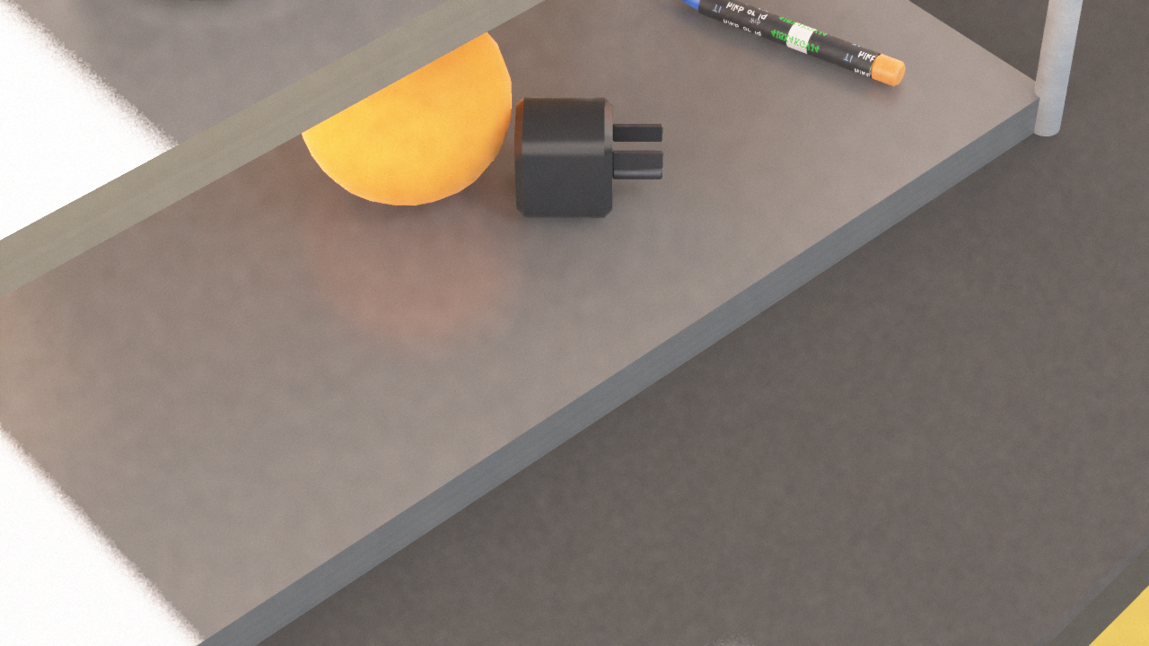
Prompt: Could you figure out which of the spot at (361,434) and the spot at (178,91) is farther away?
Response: The spot at (361,434)

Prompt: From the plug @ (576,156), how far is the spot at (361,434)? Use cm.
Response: Roughly 11.3cm

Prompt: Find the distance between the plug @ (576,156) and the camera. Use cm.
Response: Roughly 75.0cm

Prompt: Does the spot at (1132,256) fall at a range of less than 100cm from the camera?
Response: Yes

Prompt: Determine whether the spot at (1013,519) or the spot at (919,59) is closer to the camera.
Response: The spot at (1013,519)

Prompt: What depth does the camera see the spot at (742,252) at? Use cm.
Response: Roughly 76.3cm

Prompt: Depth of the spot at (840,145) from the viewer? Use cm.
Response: Roughly 79.7cm

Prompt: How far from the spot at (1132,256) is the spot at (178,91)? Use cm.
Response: Roughly 35.4cm

